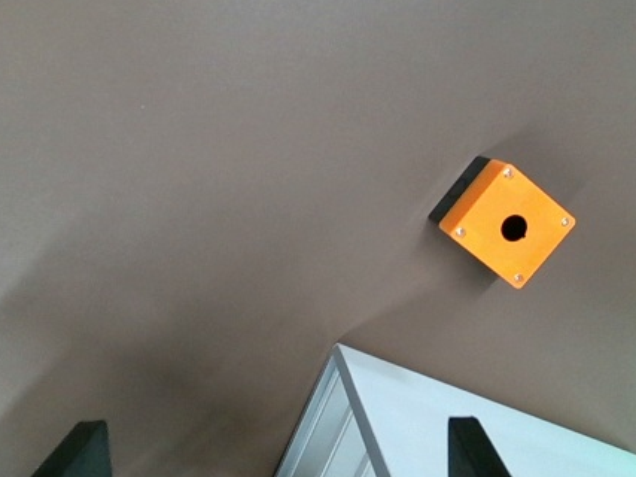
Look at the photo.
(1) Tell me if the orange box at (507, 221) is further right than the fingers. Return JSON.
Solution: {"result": true}
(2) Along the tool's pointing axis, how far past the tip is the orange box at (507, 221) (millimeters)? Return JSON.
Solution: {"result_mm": 297}
